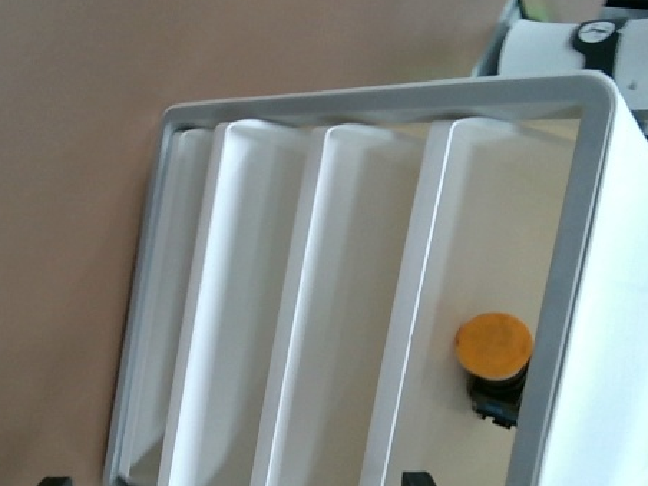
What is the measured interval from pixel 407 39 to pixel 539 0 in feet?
1.315

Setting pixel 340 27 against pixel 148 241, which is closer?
pixel 148 241

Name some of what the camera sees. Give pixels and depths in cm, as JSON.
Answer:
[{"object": "orange cap", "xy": [493, 346], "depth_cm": 29.5}]

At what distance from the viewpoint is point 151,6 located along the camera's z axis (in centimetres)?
37.9

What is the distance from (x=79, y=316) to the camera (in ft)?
1.194

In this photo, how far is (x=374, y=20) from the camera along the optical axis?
57.9 centimetres

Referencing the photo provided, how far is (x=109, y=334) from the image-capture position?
1.261ft

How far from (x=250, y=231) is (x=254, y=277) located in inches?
1.18

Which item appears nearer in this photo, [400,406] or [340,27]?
[400,406]

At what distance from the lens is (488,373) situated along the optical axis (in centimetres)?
28.9

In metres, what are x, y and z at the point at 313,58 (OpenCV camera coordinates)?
(-0.011, -0.167, 0.514)

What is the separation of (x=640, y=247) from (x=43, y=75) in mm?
336

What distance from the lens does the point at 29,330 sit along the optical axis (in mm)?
337

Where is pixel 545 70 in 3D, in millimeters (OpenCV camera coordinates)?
(286, -223, 762)

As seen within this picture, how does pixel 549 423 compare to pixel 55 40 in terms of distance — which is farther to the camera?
pixel 55 40

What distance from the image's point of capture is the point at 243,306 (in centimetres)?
35.4

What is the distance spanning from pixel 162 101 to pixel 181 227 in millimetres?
94

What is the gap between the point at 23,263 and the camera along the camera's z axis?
0.330 metres
